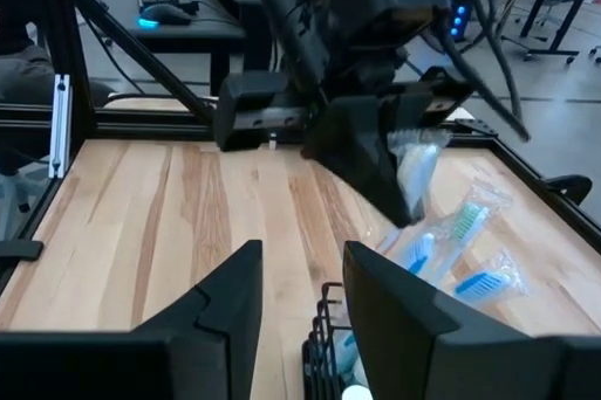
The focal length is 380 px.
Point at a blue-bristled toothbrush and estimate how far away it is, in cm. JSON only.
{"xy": [479, 289], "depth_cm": 22.6}
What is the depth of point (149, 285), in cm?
40.3
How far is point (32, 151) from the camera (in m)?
0.615
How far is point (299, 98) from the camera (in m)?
0.230
